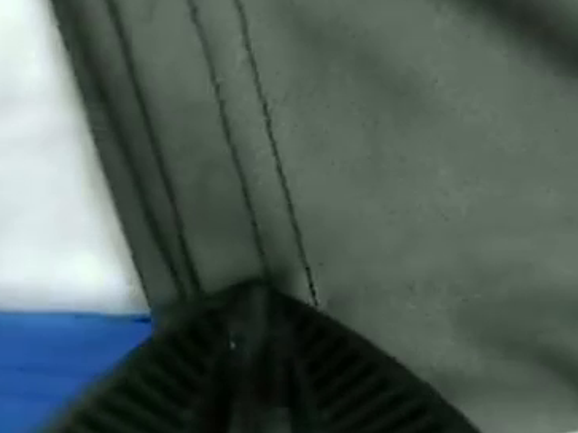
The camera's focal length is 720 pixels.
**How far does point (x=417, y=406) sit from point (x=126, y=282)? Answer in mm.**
Around 65 mm.

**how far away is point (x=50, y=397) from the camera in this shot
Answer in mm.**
About 135 mm from the camera.

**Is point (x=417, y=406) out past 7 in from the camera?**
no

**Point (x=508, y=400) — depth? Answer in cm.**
Point (x=508, y=400) sits about 14.4 cm away.

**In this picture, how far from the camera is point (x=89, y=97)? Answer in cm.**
The depth is 12.3 cm.

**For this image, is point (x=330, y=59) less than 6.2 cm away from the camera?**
no

